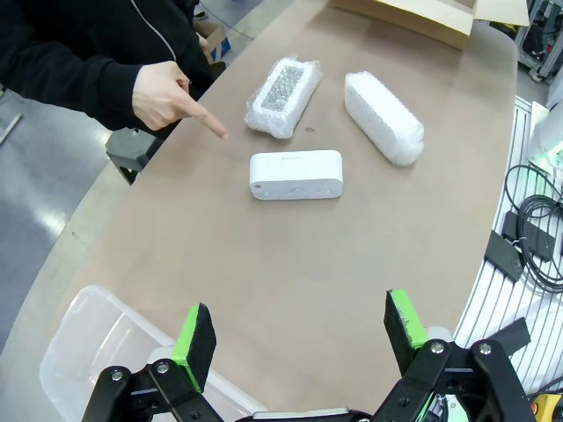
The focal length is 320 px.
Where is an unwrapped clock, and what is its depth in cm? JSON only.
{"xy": [295, 174], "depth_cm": 43.7}
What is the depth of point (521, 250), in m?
0.53
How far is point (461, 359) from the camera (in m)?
0.09
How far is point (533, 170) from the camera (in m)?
0.61
